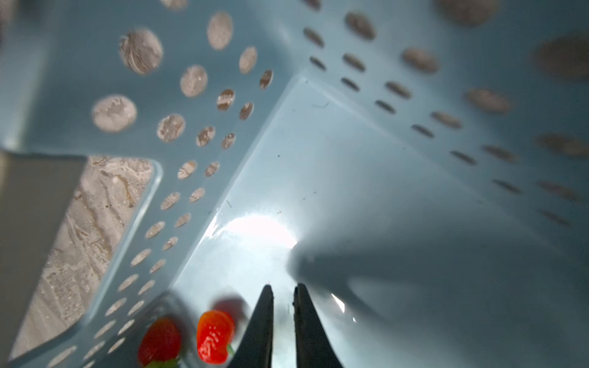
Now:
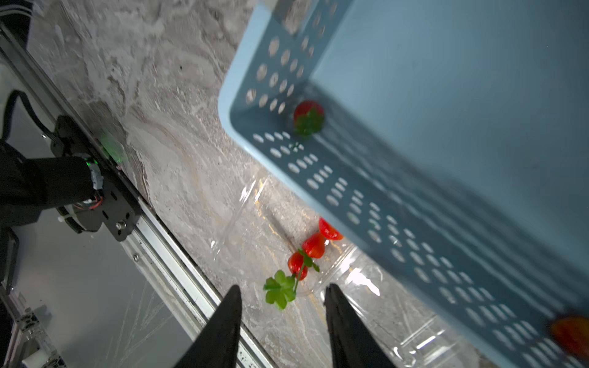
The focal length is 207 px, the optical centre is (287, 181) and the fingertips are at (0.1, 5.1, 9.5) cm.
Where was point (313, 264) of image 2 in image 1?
out of view
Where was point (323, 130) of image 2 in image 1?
[187, 356]
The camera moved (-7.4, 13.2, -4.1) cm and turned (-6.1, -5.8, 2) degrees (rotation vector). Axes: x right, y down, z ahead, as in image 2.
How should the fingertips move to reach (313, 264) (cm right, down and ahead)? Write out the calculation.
Match in image 1: out of view, so can't triangulate
Depth by eye ~ 19.9 cm
Right of the camera ~ 2.6 cm
Down from the camera ~ 7.5 cm
From the fingertips = (right, down, depth) - fingertips = (2.6, 7.5, 19.9) - (0.1, 5.1, 9.5) = (2.5, 2.4, 10.4) cm
Between the fingers? no
